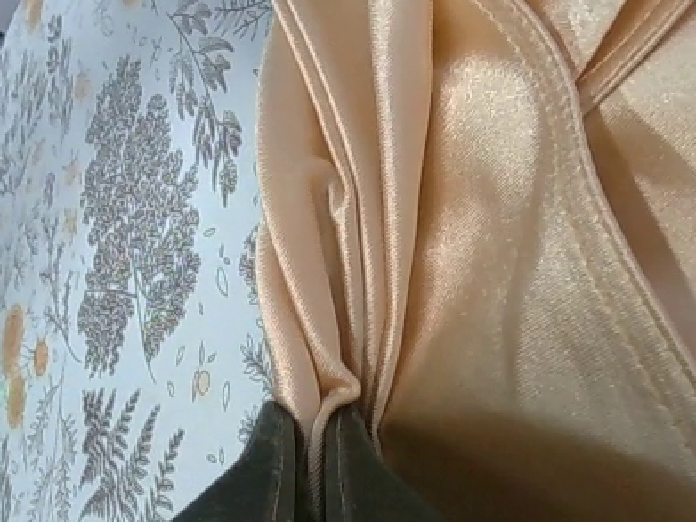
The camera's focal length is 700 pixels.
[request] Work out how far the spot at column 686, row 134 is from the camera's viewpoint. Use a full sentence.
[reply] The camera sees the spot at column 686, row 134 at a depth of 11.3 cm.
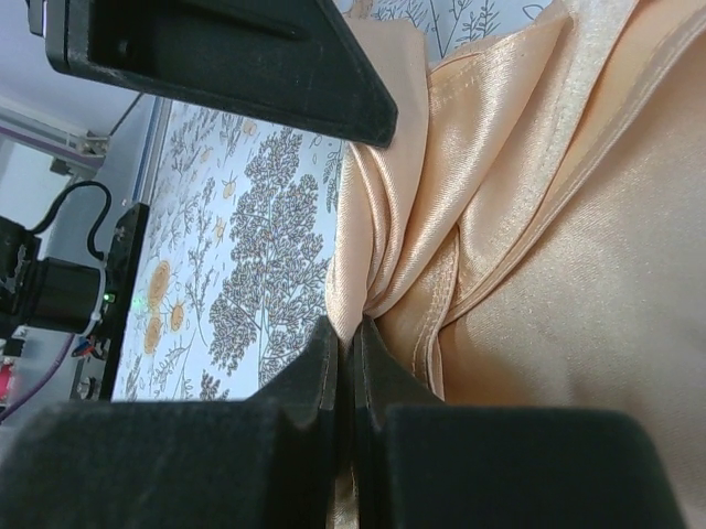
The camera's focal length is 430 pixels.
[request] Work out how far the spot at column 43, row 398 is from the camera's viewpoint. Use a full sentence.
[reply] The camera sees the spot at column 43, row 398 at a depth of 49.4 cm.
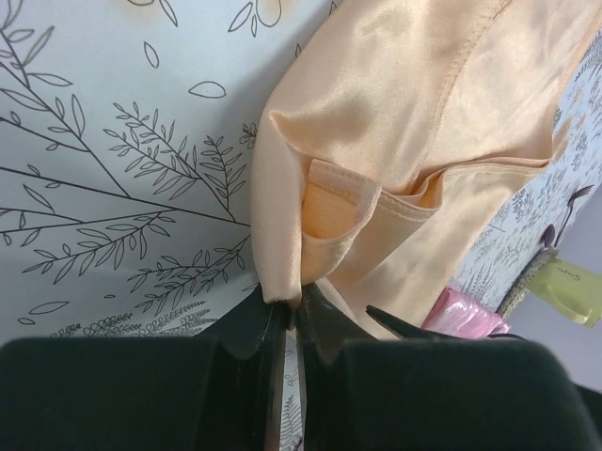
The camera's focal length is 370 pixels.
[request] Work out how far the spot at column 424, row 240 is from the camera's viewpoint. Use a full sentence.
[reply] The camera sees the spot at column 424, row 240 at a depth of 24.7 cm.
